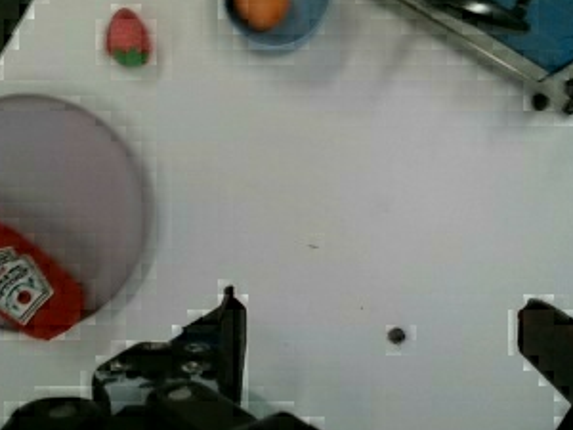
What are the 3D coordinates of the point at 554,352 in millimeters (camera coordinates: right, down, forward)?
(69, 35, 155)

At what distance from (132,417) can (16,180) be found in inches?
18.92

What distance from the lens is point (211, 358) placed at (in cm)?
11.7

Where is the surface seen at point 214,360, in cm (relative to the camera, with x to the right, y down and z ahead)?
(-1.4, 2.9, 11.6)

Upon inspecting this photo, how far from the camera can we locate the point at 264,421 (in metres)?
0.085

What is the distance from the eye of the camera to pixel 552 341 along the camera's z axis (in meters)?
0.155

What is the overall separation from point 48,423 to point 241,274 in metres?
0.438

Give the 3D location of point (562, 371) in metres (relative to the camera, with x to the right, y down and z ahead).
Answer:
(0.070, 0.040, 0.152)

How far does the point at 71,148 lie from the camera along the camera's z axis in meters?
0.524

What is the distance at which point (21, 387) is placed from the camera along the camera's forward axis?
0.522 meters

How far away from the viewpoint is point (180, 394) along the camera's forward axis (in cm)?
9.9

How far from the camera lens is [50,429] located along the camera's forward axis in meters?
0.089

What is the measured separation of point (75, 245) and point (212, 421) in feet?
1.533

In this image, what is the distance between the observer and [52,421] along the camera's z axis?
0.297 feet

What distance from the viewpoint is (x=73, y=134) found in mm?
524
